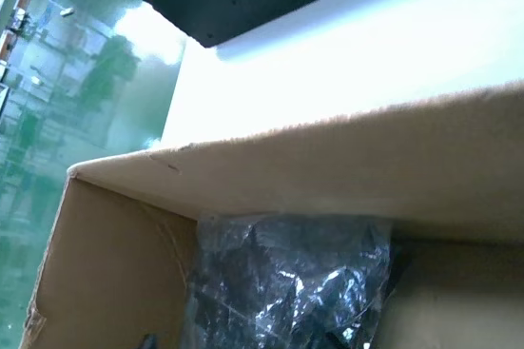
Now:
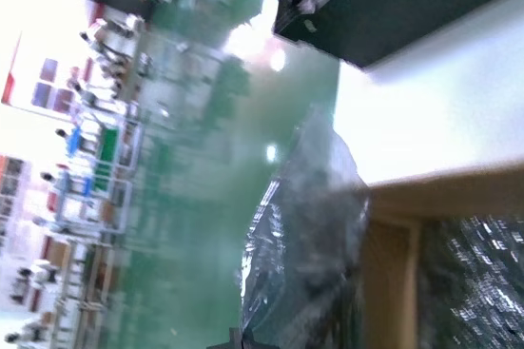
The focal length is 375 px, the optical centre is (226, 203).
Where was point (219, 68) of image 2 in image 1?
[105, 45]
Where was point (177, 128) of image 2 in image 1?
[49, 100]
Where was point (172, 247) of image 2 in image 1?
[25, 231]
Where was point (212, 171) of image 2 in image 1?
[81, 152]
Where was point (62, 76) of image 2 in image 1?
out of view
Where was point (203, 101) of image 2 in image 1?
[82, 75]
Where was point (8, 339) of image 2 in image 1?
out of view
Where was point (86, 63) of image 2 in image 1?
out of view
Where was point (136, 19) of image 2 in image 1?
out of view
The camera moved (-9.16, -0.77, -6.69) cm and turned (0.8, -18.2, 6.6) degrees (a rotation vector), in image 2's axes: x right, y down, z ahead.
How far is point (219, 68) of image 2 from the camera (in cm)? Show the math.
Match in image 1: (105, 45)
Lens distortion: small
Corrected for the turn = (105, 45) rotated by (-0.8, 18.2, -6.6) degrees = (212, 67)
Shift in x = 212 - 219 = -7 px, too small to triangulate
Depth by eye ≈ 371.1 cm
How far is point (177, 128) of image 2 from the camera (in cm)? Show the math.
Match in image 1: (49, 100)
Lens distortion: small
Corrected for the turn = (49, 100) rotated by (-0.8, 18.2, -6.6) degrees = (171, 127)
Shift in x = 171 - 177 = -6 px, too small to triangulate
Depth by eye ≈ 469.9 cm
